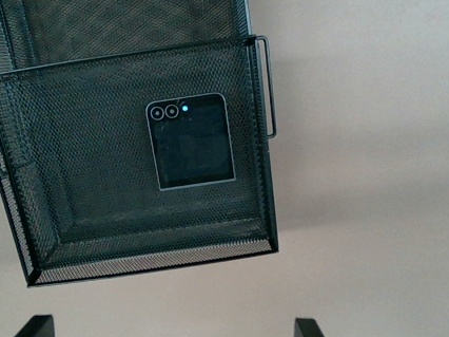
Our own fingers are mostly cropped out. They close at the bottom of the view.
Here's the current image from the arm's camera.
[request] How far ahead of the fingertips, along the gripper's axis, is the phone @ (189, 130)?
A: 5.8 inches B: 8.3 inches
[reply] B: 8.3 inches
[request] Seen from my wrist camera, is the phone @ (189, 130) above or below my line, and how far?
A: 3.1 inches down B: 3.1 inches up
[reply] B: 3.1 inches up
